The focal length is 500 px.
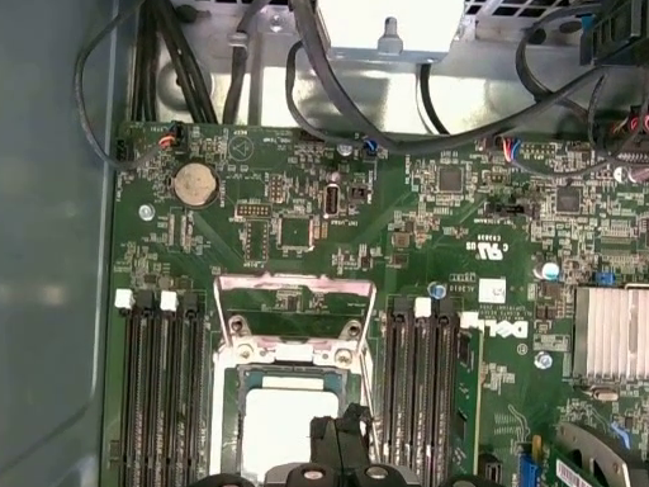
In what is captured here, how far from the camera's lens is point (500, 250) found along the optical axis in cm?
24.7

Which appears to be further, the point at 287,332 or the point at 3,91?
the point at 287,332

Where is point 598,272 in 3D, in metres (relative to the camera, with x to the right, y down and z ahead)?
(0.133, 0.014, 0.248)

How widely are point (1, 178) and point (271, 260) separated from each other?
4.78 inches

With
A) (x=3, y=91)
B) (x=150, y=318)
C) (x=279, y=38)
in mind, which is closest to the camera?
(x=3, y=91)

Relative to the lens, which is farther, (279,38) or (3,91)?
(279,38)

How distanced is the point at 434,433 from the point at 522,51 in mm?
184

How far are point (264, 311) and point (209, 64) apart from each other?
13.1 centimetres

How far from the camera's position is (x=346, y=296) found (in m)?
0.24

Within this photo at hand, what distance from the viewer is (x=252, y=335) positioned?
0.791ft

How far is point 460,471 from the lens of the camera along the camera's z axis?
22.8 centimetres

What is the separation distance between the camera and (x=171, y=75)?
25.6 centimetres

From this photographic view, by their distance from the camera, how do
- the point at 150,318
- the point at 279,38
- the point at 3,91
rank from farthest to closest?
the point at 279,38 > the point at 150,318 > the point at 3,91

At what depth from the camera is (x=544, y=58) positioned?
26.3cm

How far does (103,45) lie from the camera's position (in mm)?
220

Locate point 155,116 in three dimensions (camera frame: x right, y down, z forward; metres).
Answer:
(-0.088, -0.066, 0.255)

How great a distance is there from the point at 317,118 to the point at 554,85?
125 mm

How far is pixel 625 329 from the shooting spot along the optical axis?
23.9cm

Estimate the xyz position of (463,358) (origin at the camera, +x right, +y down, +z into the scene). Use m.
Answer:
(0.063, 0.052, 0.232)

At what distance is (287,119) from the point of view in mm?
256

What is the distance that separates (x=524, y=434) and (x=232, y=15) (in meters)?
0.26

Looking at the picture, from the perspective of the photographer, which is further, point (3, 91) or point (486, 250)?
point (486, 250)

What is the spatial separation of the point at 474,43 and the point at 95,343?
0.789 ft
